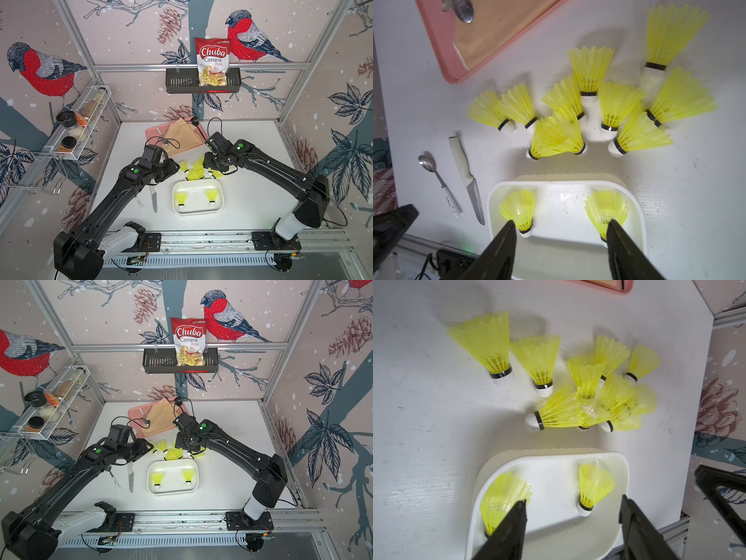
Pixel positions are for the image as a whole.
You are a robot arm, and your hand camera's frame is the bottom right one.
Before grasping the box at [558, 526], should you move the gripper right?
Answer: No.
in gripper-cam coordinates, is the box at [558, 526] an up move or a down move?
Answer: Down.
